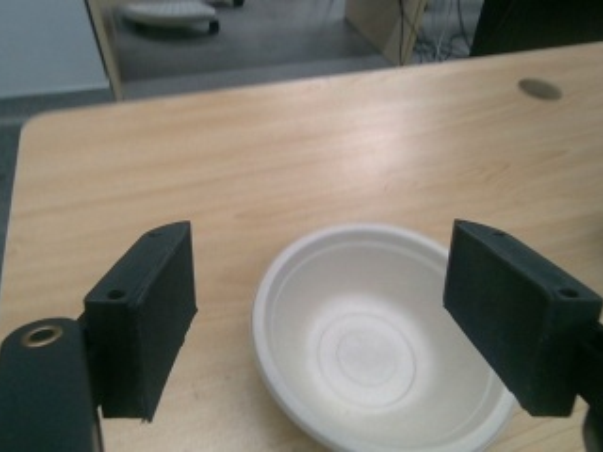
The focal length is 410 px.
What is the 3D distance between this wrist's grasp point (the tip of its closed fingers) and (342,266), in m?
0.145

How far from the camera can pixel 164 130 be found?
379 mm

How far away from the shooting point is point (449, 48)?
1.913 m

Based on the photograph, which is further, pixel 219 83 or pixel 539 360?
pixel 219 83

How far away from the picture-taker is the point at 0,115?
133.6cm

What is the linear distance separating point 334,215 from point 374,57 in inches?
67.70

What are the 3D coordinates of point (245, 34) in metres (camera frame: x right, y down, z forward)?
(-0.264, -0.899, 1.905)

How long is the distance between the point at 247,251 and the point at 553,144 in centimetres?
33.0

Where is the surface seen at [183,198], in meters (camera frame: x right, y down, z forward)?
(-0.094, -0.022, 0.321)

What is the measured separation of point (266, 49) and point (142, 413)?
6.337 feet

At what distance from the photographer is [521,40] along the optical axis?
4.772 ft

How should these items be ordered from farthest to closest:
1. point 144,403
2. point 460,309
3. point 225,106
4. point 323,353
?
1. point 225,106
2. point 323,353
3. point 460,309
4. point 144,403

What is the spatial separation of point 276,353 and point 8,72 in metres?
1.534

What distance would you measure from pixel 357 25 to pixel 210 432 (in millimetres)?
2144

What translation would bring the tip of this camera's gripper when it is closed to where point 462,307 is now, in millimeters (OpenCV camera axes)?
(34, 11, -18)

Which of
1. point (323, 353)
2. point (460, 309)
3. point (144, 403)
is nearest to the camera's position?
point (144, 403)

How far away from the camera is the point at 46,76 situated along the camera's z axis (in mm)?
1316

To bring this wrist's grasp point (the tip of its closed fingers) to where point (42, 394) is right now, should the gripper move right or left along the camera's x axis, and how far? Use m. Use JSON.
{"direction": "left", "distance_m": 0.037}

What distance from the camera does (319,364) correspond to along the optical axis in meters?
0.237

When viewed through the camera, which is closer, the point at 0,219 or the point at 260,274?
the point at 260,274

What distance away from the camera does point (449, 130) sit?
0.417 metres

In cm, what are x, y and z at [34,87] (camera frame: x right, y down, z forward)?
(-90.6, -47.1, 133.1)

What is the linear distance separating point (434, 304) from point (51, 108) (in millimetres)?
1537

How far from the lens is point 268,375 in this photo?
185 millimetres

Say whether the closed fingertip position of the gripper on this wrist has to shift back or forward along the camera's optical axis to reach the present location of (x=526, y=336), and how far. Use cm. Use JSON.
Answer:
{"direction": "back", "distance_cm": 3.8}

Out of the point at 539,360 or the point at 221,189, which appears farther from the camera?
the point at 221,189

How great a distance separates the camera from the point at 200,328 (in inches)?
9.76
